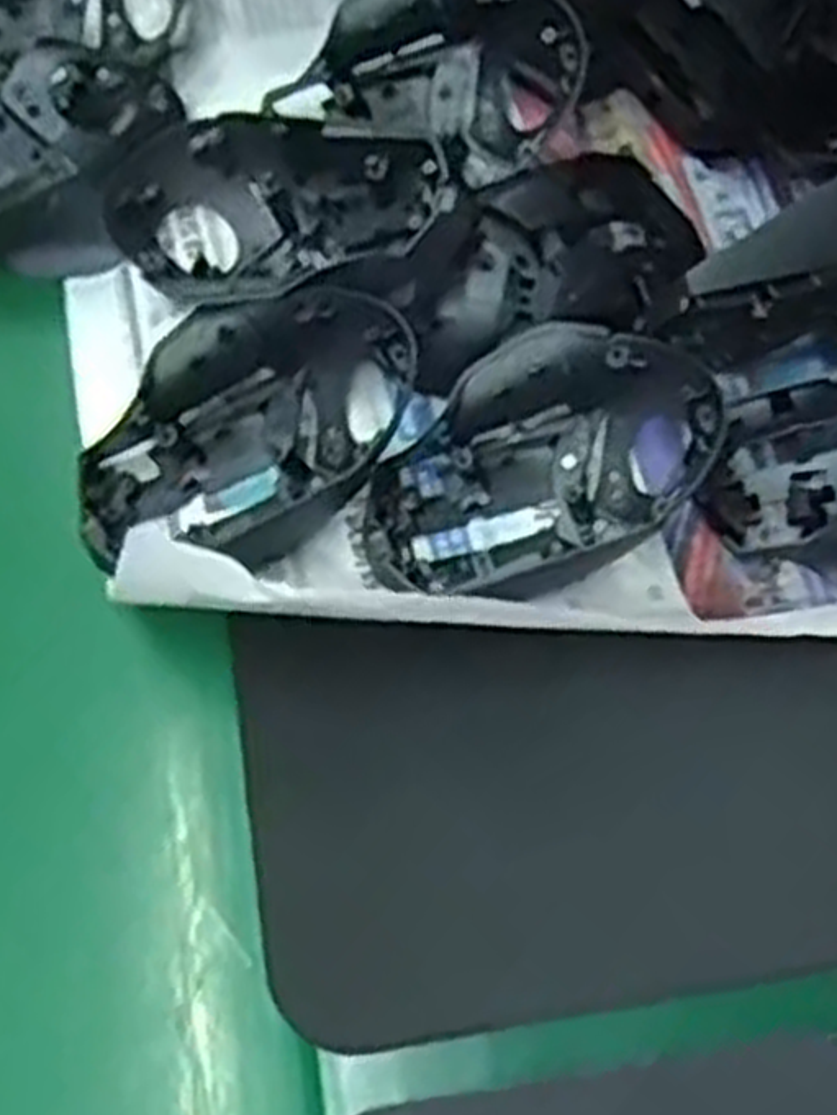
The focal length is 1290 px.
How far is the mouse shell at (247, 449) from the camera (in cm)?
41.0
